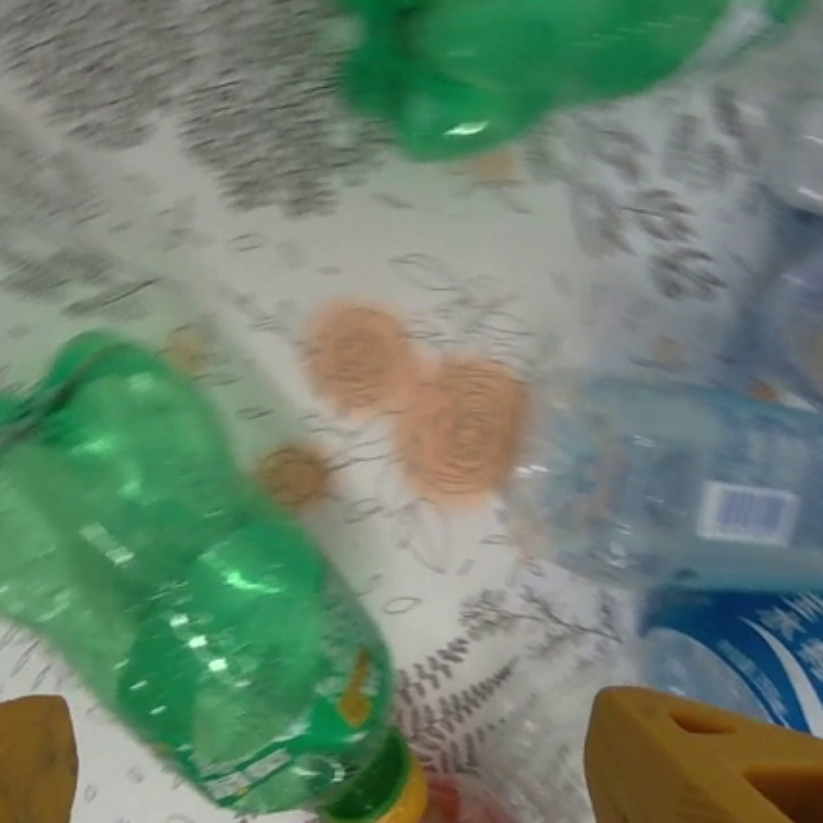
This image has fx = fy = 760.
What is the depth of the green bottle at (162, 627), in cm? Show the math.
Real size ≈ 5.6 cm
Edges: (100, 701), (273, 500)
Apparent size = √((273 − 100)² + (701 − 500)²) = 265 px
Depth = focal length × real size ÷ apparent size = 760 × 5.6 ÷ 265 = 16.1 cm
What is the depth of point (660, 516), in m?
0.19
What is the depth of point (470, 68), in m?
0.16
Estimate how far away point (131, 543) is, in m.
0.14
